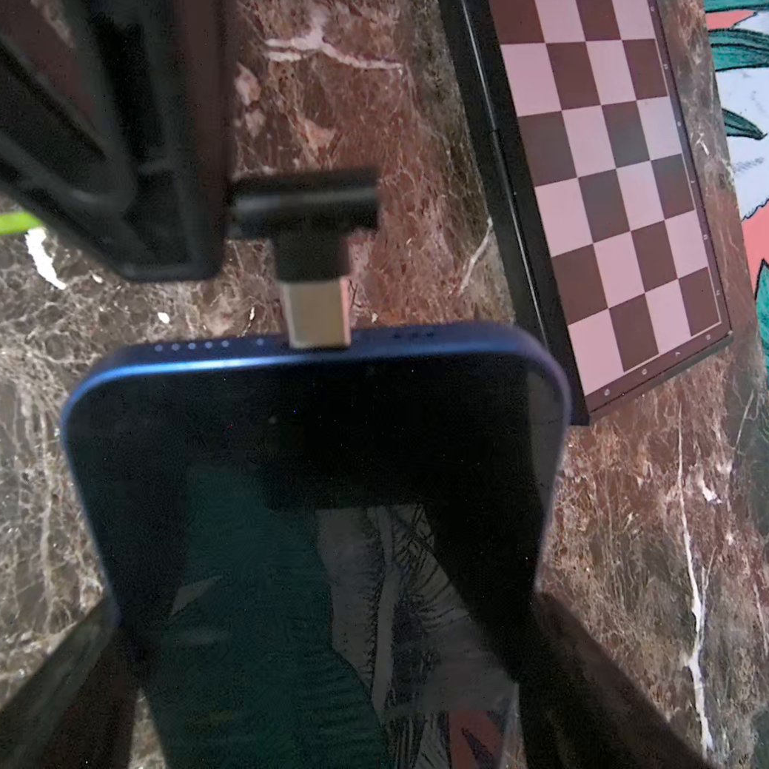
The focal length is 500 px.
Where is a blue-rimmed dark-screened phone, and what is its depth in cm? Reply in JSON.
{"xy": [314, 496], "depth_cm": 7.2}
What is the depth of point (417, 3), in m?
0.248
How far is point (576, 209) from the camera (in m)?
0.245
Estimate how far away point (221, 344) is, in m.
0.066
